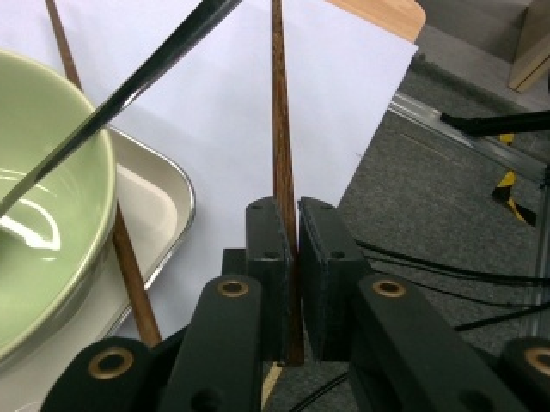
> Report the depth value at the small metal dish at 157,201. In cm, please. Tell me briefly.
From the lens, the small metal dish at 157,201 is about 18.1 centimetres away.
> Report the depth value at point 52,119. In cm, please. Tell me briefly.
From the lens, point 52,119 is about 13.4 centimetres away.
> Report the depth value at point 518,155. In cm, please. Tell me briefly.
From the lens, point 518,155 is about 114.7 centimetres away.
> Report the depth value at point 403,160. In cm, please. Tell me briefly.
From the lens, point 403,160 is about 106.7 centimetres away.
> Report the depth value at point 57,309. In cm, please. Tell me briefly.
From the lens, point 57,309 is about 9.1 centimetres away.
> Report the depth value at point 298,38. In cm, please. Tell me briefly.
From the lens, point 298,38 is about 26.3 centimetres away.
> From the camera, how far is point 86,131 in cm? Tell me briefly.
Relative to the camera, point 86,131 sits at a depth of 11.8 centimetres.
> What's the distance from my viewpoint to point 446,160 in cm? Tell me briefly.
The z-distance from the camera to point 446,160 is 109.9 centimetres.
